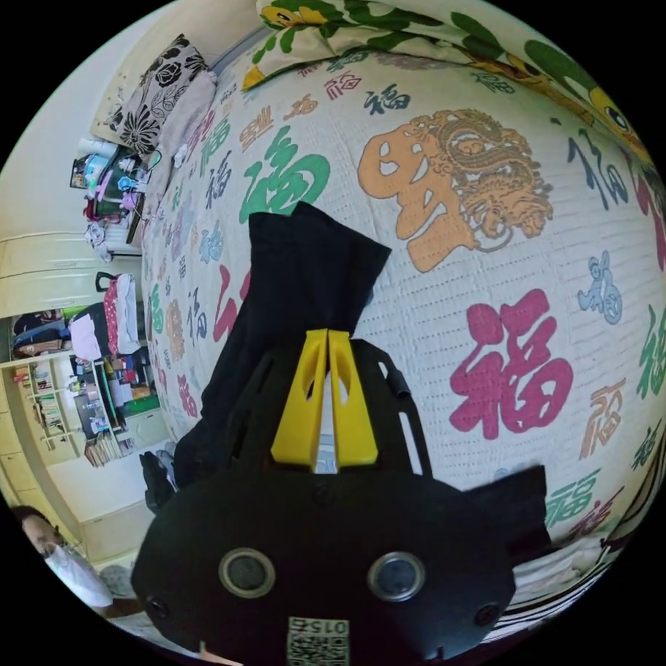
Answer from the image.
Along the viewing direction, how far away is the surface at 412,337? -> roughly 154 millimeters
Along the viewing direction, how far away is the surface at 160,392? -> roughly 632 millimeters
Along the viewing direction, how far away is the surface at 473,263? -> roughly 127 millimeters
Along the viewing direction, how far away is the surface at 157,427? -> roughly 1513 millimeters
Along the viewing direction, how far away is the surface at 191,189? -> roughly 344 millimeters
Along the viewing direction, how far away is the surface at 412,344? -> roughly 155 millimeters
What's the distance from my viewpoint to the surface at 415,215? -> roughly 143 millimeters
